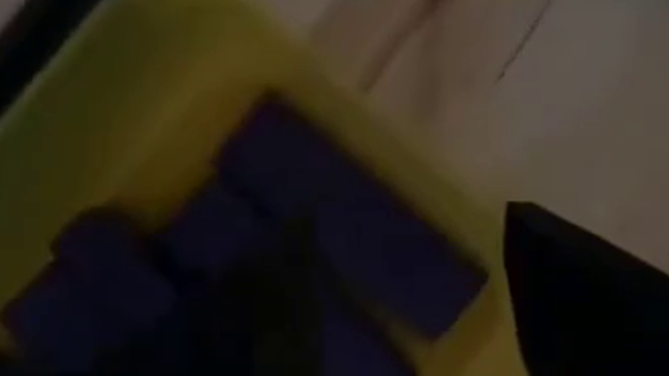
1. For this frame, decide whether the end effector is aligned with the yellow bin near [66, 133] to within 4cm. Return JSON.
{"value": false}
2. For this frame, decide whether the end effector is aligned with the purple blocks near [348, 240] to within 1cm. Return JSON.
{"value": false}
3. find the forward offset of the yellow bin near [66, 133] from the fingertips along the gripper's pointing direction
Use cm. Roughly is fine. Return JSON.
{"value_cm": 6}
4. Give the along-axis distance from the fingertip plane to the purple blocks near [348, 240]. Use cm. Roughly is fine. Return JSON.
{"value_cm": 4}
